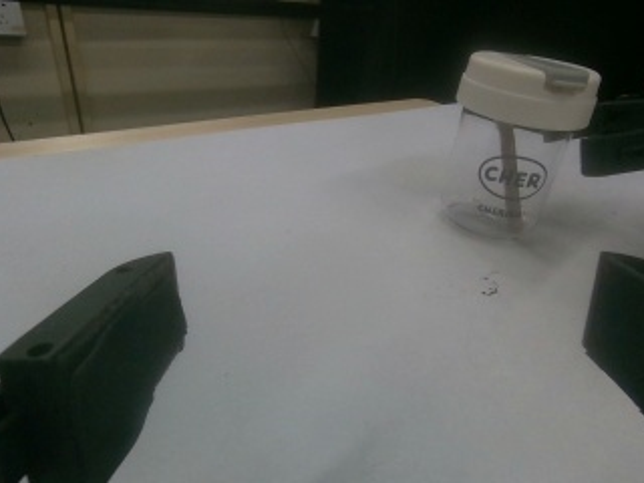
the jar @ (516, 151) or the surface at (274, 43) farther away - The surface at (274, 43).
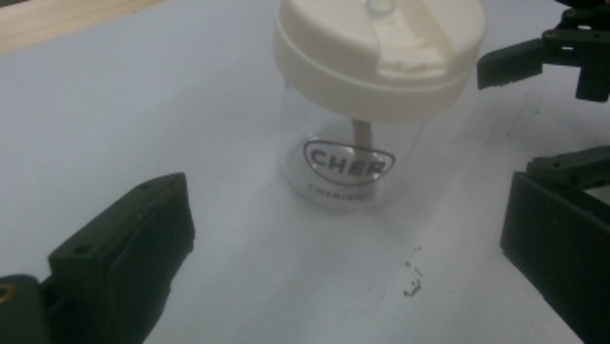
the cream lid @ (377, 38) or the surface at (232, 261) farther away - The surface at (232, 261).
